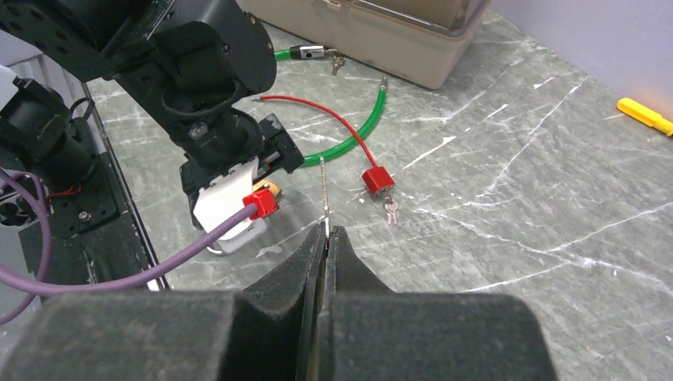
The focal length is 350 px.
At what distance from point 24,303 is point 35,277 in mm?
34

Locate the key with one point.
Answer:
(326,208)

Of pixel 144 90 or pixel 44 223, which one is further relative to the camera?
pixel 44 223

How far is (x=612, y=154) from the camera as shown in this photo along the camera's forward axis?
49.1 centimetres

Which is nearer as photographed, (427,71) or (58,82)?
(427,71)

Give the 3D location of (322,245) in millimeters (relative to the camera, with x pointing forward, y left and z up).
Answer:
(118, 7, -19)

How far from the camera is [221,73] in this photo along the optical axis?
0.236 metres

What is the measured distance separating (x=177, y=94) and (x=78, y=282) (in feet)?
0.966

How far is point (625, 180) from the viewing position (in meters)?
0.468

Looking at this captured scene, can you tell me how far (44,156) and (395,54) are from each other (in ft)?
1.587

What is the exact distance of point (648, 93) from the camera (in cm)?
51.3

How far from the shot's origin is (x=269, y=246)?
16.88 inches

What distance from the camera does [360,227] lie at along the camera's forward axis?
43.9 cm

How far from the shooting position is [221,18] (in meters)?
0.214

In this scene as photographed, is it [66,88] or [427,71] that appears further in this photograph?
[66,88]

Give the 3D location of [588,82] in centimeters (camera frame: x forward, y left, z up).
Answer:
(56.0, -40.4, 17.4)

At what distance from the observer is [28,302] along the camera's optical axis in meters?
0.384

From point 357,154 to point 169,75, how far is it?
0.943 ft

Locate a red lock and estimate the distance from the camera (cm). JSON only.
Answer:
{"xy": [378, 180], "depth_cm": 44.5}
